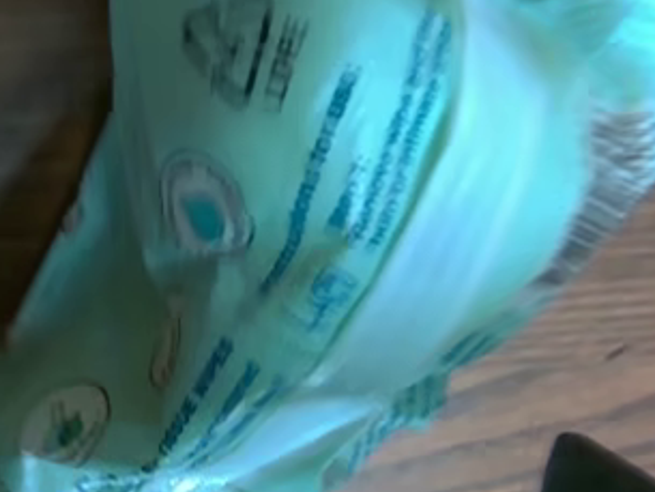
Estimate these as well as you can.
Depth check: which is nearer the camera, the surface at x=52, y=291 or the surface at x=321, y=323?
The surface at x=321, y=323 is closest.
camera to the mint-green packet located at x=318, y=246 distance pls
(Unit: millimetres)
Looks like 64 mm.
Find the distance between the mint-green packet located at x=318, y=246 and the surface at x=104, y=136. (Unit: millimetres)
Estimated: 48 mm.
